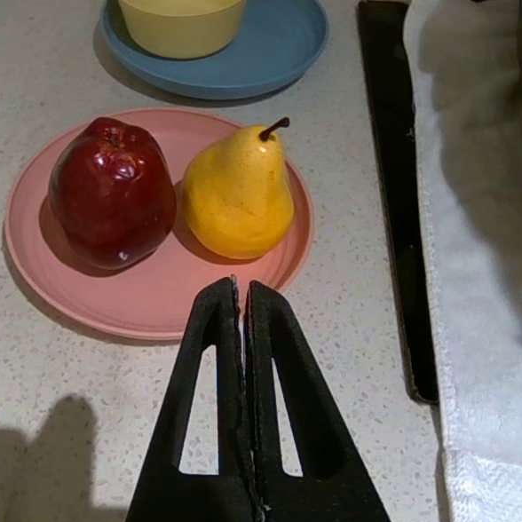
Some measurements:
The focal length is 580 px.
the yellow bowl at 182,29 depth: 46.6 cm
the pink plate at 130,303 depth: 36.3 cm
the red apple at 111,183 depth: 31.3 cm
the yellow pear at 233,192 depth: 33.6 cm
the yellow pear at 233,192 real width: 6.5 cm
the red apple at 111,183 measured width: 6.9 cm
